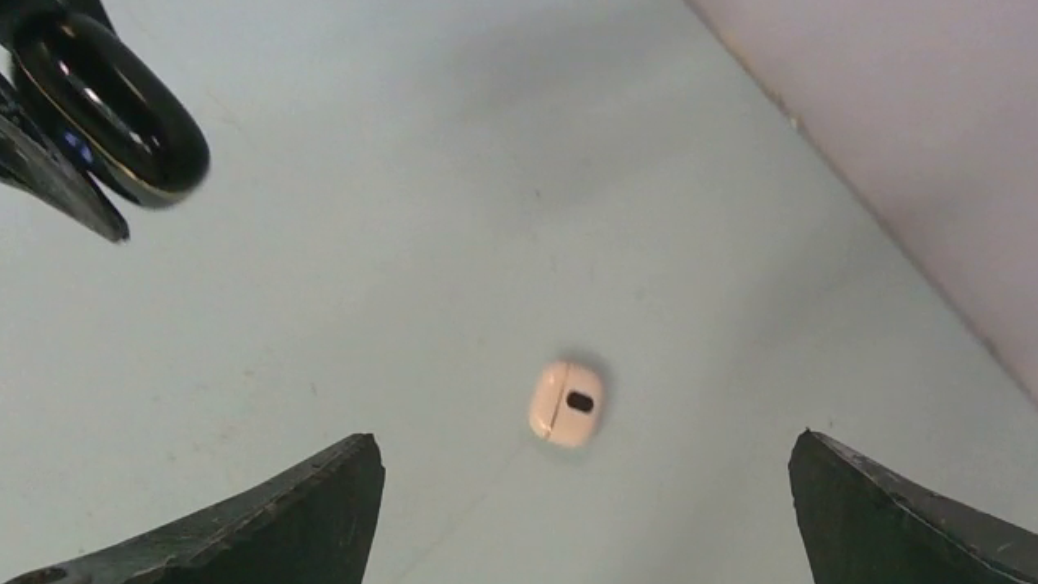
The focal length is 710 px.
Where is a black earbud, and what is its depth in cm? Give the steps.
Location: (93, 94)
Edge pixels: (64, 147), (148, 69)
Size in the image = √((148 − 64)² + (147 − 69)²) = 115 px
Actual size ≈ 3.2 cm
Depth = focal length × actual size ÷ size in the image = 710 × 3.2 ÷ 115 = 19.8 cm
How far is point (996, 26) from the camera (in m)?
0.48
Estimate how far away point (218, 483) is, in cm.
39.4
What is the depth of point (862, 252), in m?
0.60
